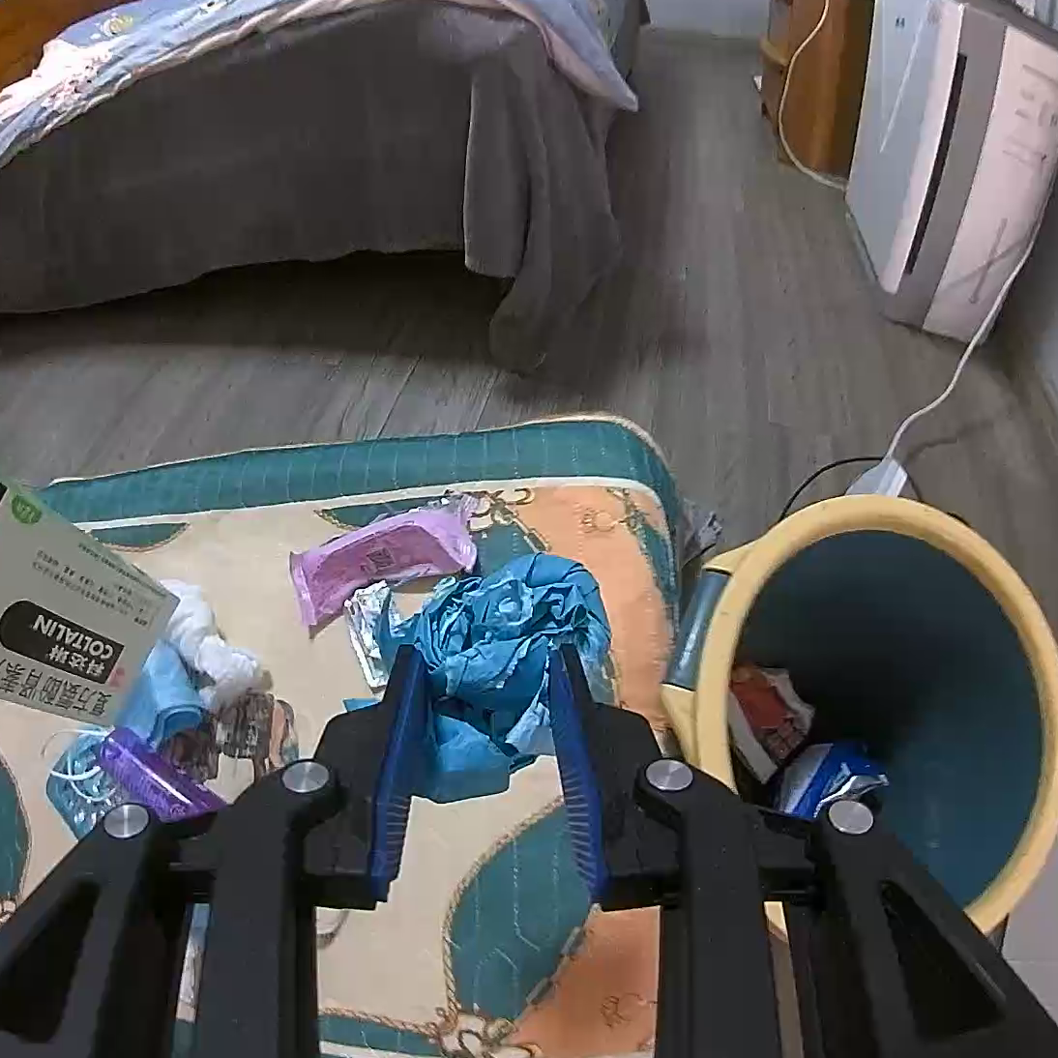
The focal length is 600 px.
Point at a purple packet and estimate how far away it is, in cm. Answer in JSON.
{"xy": [380, 563], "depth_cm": 34.0}
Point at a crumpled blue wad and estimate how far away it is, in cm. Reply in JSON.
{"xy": [506, 616], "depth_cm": 12.6}
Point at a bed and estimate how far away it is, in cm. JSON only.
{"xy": [303, 113], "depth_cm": 59.2}
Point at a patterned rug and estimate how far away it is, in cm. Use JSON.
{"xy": [544, 906], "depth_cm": 23.0}
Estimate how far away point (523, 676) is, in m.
0.119
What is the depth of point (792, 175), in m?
1.096
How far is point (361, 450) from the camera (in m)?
0.389
